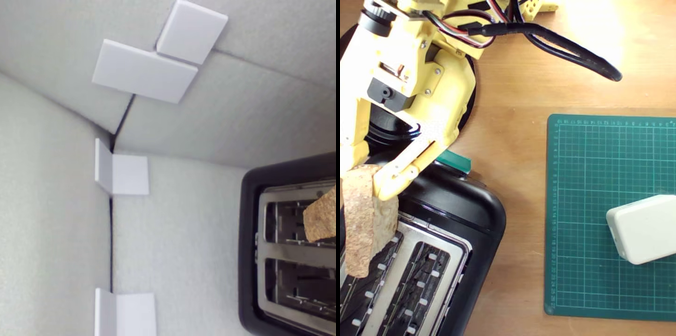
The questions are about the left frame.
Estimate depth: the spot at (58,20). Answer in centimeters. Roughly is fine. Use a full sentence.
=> The spot at (58,20) is at a depth of 43cm.
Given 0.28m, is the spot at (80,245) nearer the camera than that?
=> No.
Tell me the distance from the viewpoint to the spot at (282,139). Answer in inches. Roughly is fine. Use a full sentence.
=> Measured from the camera, the spot at (282,139) is 24in away.
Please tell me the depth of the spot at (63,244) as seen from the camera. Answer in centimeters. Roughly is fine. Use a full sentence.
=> Looking through the camera, the spot at (63,244) is about 46cm away.
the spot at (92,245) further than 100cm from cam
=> No.
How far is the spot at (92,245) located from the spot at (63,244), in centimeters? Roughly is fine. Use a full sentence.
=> The Euclidean distance from the spot at (92,245) to the spot at (63,244) measures 5cm.
